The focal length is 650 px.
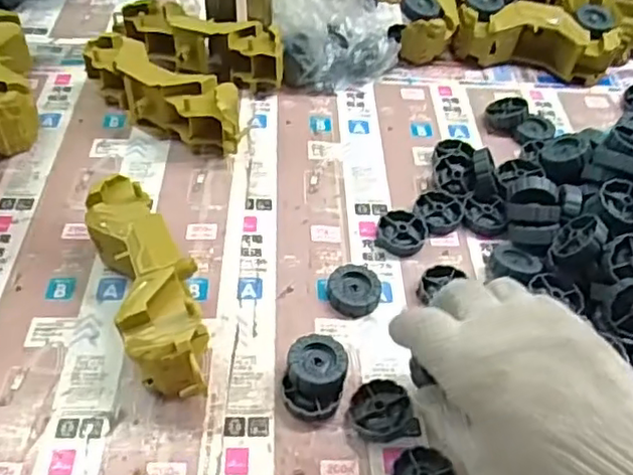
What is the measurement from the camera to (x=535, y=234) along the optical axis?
0.49 meters

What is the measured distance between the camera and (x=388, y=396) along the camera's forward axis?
40.7cm

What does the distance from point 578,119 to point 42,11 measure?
57.8 cm

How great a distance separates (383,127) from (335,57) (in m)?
0.09

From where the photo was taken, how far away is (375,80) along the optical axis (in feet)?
2.14

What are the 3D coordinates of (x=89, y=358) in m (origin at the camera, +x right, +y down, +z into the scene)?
(-0.150, 0.080, 0.431)

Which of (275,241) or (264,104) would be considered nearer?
(275,241)

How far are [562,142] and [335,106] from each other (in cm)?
20.8

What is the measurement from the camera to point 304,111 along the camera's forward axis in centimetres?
61.1

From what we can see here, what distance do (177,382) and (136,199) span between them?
13.9 cm

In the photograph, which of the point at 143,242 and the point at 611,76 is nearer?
the point at 143,242

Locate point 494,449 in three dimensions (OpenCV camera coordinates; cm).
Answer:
(8.6, 10.2, 31.4)

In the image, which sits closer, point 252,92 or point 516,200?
point 516,200

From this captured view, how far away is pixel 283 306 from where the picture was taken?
465mm

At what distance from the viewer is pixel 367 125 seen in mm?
607

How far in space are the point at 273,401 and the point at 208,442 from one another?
0.156 ft

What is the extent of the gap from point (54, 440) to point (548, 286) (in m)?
0.35

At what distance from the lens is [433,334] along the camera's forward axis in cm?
34.2

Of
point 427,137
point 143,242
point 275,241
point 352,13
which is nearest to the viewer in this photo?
point 143,242

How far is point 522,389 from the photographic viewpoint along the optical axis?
0.994ft

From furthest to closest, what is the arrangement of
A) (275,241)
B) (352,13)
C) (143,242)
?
(352,13)
(275,241)
(143,242)

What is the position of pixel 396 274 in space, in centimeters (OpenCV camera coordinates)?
(6.1, 2.8, 49.4)

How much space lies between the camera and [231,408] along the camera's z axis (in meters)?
0.41
